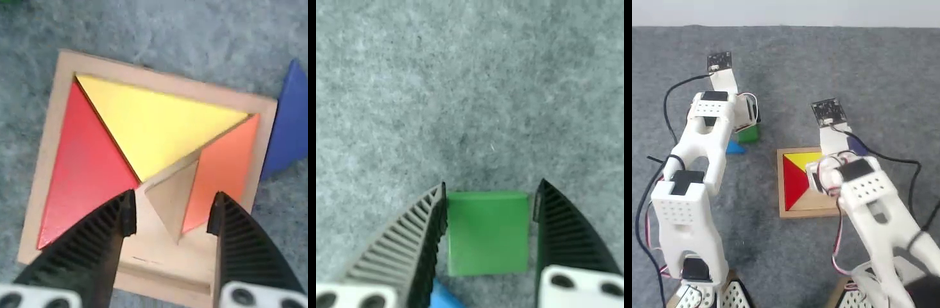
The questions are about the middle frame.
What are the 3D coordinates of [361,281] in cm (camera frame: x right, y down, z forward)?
(-2.9, 3.4, 7.8)

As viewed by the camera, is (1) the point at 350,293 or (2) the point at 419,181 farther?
(2) the point at 419,181

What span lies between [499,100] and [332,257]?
102mm

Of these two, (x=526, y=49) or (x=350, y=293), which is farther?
(x=526, y=49)

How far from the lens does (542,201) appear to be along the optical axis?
0.120 metres

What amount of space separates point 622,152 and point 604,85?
0.034 meters

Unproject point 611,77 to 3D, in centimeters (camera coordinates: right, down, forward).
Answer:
(6.6, -3.6, 13.6)

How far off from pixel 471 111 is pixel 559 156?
0.154 ft

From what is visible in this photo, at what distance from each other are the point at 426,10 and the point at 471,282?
4.90 inches

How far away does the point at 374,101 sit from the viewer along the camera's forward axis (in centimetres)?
12.6

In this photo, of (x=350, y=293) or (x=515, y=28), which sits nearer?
(x=350, y=293)

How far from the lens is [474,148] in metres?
0.133

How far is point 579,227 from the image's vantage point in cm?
10.1

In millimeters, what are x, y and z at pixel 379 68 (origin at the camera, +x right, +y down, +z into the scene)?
(-39, -36, 125)

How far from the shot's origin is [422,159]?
0.430 feet

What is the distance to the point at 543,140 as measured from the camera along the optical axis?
136 mm

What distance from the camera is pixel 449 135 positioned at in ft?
0.430

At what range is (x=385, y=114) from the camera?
127mm

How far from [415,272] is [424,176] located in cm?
5.6

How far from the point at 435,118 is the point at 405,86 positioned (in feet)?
0.062

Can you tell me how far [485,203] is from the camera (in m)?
0.125
